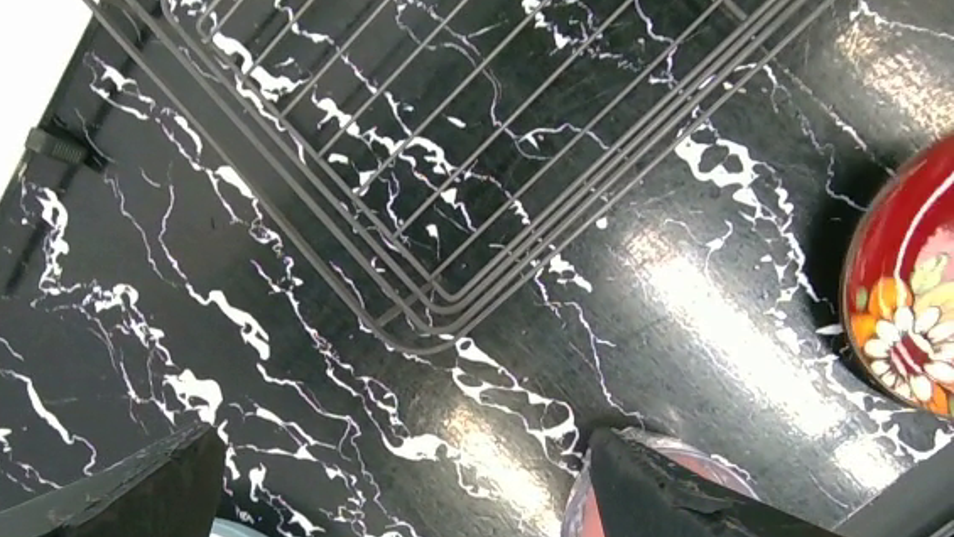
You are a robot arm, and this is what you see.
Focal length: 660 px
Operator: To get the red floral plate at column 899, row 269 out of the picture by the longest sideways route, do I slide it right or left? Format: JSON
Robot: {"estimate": "left"}
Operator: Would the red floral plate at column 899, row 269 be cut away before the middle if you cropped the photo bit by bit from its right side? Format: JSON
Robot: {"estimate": "yes"}
